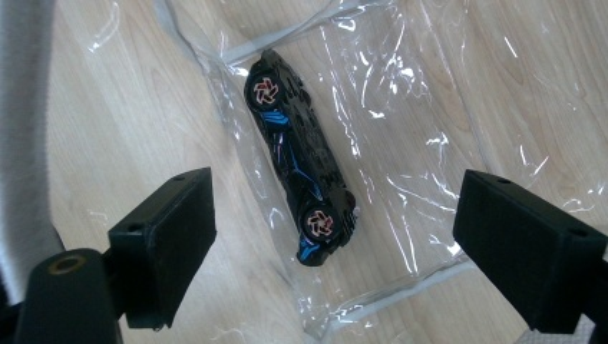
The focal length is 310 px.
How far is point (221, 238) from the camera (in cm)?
25.9
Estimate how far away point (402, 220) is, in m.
0.269
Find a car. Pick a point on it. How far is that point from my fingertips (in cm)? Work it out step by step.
Where the fingertips would meet: pixel (328, 189), depth ~ 11.2 cm
Car: pixel (321, 202), depth ~ 19.9 cm
Ahead = object depth - fingertip depth = 19.9 - 11.2 = 8.7 cm
Right of the fingertips ~ 0.3 cm
Down from the fingertips ~ 1.3 cm
Distance = sqrt(ahead**2 + right**2 + down**2) = sqrt(8.7**2 + 0.3**2 + 1.3**2) = 8.8 cm
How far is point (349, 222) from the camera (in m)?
0.224
